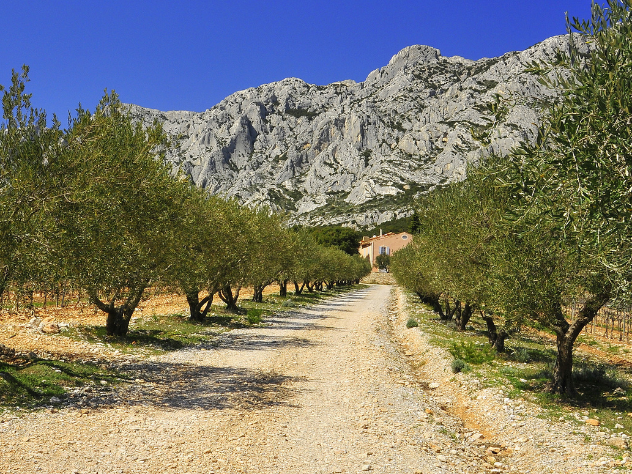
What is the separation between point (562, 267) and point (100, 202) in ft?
46.8

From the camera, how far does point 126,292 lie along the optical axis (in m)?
21.9

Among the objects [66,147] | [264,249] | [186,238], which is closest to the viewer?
[66,147]

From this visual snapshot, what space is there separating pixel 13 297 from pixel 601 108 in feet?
51.4

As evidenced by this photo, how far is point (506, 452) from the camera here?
491 inches

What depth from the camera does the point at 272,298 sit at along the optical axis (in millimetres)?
60929

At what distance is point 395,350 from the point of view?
27492 mm

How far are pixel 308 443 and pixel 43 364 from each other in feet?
32.3

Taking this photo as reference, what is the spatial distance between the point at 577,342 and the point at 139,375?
3228 cm

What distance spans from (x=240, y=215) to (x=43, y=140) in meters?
20.2

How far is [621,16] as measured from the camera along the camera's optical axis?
7891mm

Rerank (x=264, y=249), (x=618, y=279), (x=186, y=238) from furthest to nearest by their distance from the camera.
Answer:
(x=264, y=249) > (x=186, y=238) > (x=618, y=279)

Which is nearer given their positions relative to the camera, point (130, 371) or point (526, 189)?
point (526, 189)

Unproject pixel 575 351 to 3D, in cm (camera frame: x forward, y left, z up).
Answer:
(3228, -1649, -725)

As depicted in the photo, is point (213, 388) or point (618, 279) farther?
point (213, 388)

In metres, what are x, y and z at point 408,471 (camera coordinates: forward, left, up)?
(10.18, -1.86, -4.72)

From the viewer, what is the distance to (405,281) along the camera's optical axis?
60399mm

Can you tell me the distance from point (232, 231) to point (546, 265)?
21.3 metres

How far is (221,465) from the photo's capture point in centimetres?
971

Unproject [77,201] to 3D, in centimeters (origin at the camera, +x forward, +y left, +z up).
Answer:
(1379, 686, 102)

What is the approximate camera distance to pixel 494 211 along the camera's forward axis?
22.7 meters

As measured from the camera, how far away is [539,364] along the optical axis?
75.9 feet

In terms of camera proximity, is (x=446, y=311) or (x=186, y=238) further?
(x=446, y=311)
